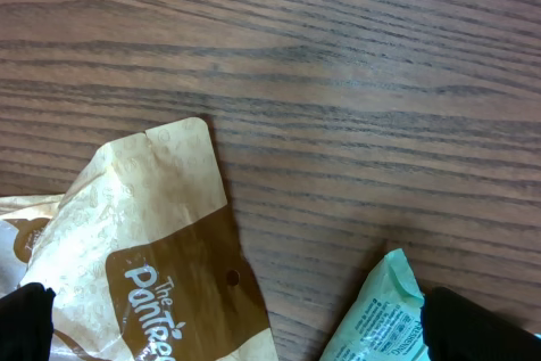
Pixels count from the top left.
I need to move sideways to line up with the green packet, and the move is 5.5cm to the right.
Pointing the TCP at the green packet means moving it in the image down.
The fingertips would draw level with the green packet after a forward move of 4.0cm.
